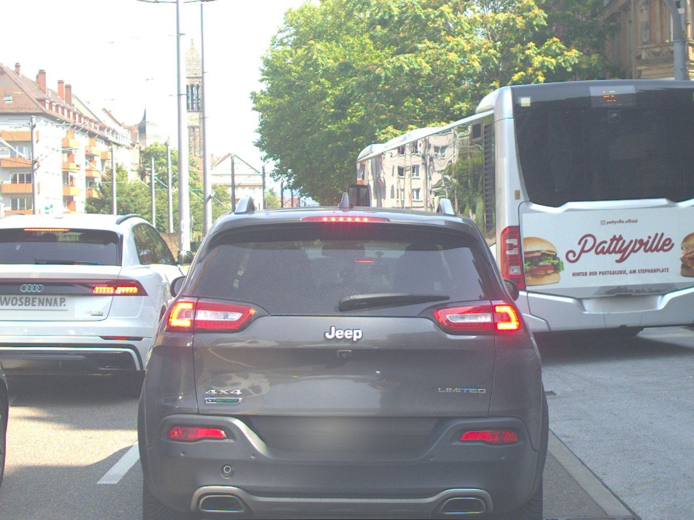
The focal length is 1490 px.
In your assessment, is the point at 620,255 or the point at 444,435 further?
the point at 620,255

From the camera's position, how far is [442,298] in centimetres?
624

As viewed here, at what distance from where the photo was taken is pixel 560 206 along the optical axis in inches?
613

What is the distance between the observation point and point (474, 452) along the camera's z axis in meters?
6.13

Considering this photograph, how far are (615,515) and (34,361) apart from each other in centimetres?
600

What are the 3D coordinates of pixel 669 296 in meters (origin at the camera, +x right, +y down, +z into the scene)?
(3.40, 0.38, 15.62)

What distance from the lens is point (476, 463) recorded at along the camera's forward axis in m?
6.06

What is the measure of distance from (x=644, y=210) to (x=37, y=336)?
658cm

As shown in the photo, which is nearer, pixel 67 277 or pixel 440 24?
pixel 67 277

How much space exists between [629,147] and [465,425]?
9.96 metres

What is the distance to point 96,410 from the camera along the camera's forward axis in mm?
12445

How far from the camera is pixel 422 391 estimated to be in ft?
20.1

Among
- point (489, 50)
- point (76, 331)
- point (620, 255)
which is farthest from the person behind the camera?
point (489, 50)

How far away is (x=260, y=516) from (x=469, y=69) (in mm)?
56584

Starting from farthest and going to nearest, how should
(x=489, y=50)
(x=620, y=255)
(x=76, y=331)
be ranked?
(x=489, y=50)
(x=620, y=255)
(x=76, y=331)

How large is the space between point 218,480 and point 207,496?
0.33 feet

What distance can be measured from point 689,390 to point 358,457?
309 inches

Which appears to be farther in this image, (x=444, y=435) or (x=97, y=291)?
(x=97, y=291)

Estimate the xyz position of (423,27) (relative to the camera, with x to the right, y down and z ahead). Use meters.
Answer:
(3.25, -9.82, 63.25)

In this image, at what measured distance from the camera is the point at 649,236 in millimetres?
15583

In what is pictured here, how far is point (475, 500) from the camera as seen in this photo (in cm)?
606

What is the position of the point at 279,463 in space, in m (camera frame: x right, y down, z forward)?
(-0.27, 0.83, 6.11)

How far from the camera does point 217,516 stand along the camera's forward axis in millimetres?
6279
